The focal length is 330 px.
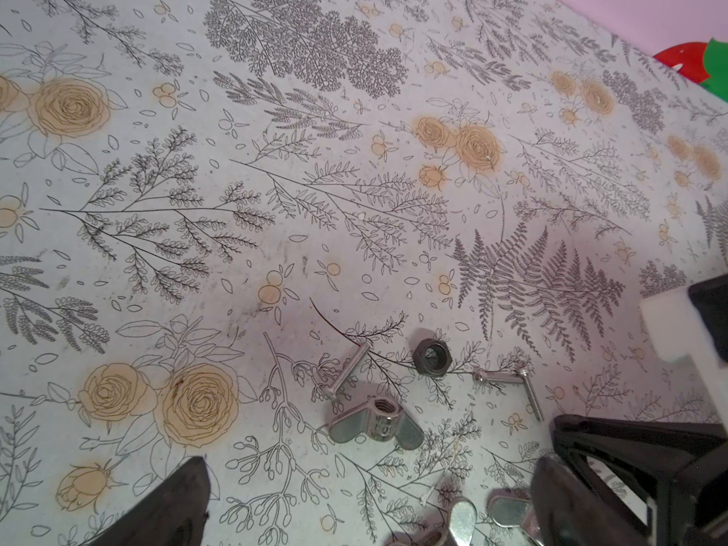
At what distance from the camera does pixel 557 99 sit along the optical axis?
319 millimetres

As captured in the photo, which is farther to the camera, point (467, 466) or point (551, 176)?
point (551, 176)

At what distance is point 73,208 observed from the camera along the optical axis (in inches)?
7.54

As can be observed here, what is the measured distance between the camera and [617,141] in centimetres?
32.2

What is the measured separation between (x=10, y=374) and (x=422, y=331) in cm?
21.6

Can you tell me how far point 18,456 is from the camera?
0.154m

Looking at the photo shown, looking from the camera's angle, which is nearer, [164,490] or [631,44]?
[164,490]

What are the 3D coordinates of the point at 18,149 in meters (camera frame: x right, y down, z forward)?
(-0.194, -0.065, 0.195)

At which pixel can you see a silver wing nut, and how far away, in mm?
[376, 421], 175 mm

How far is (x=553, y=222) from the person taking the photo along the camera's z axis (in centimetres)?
27.1

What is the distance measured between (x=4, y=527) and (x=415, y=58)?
372mm

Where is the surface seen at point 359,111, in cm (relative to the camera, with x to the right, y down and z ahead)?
(-0.3, -11.7, 25.9)

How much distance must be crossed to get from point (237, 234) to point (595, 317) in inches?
10.59

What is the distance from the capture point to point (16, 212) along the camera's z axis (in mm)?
185

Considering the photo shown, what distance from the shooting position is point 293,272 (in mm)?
209

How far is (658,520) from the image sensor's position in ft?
0.426

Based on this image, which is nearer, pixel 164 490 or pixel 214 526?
pixel 164 490

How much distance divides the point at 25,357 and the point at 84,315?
0.029 metres
